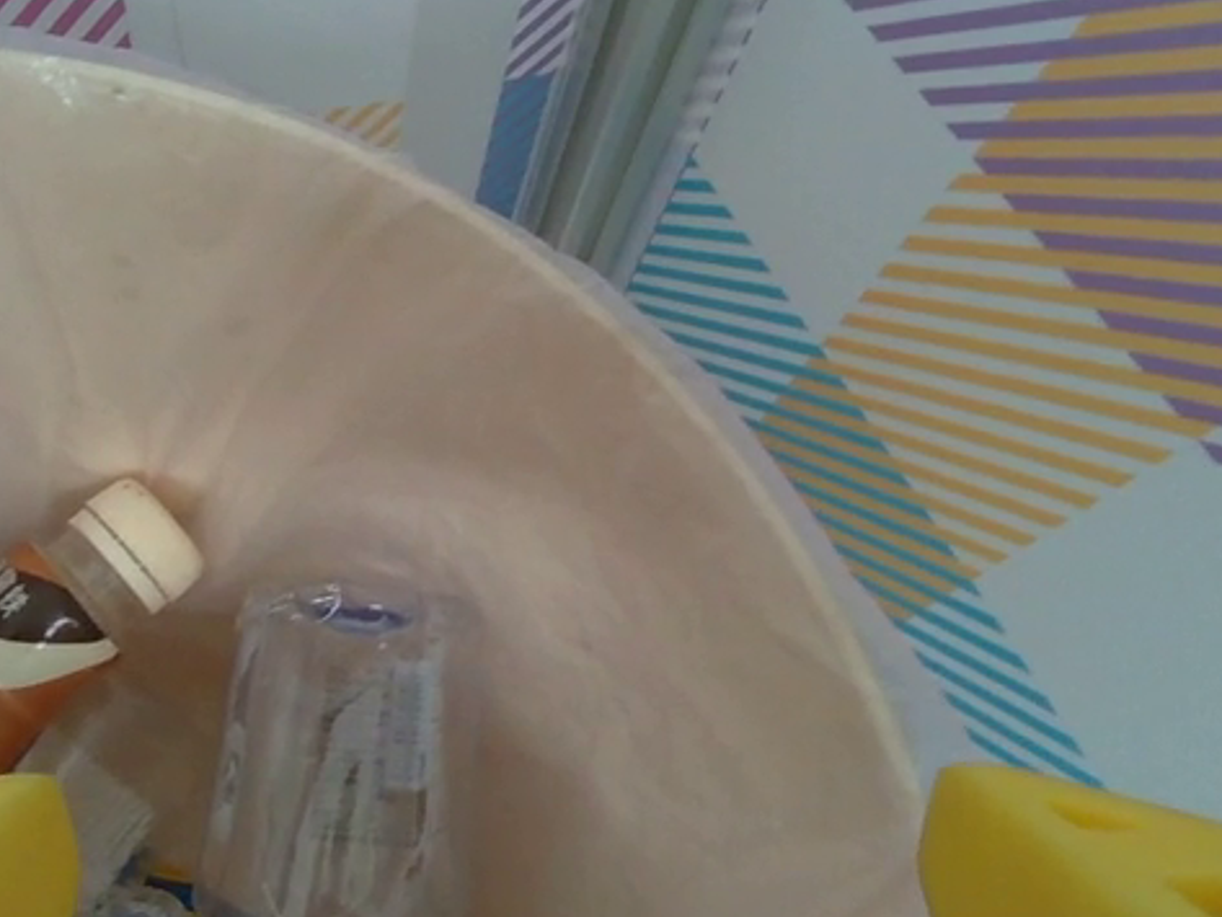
<question>depth of the white cap located at (120,520)</question>
<answer>25 centimeters</answer>
<question>Estimate the actual length of the white cap located at (120,520).</question>
<answer>3 centimeters</answer>
<question>Hey, how wide's the white cap located at (120,520)?</question>
<answer>2 centimeters</answer>
